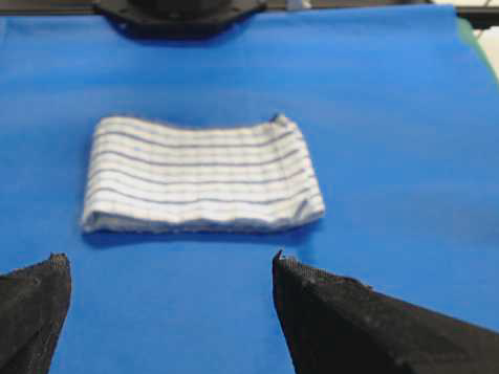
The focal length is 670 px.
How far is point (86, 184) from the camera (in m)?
0.543
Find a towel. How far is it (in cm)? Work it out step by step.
Location: (159, 177)
Edges: (88, 173), (315, 173)
Size in the image = 315 − 88 = 227 px
Actual size ≈ 17.8 cm
Depth = focal length × actual size ÷ size in the image = 670 × 17.8 ÷ 227 = 52.5 cm
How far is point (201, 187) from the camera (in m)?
0.526
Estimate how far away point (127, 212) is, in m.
0.491
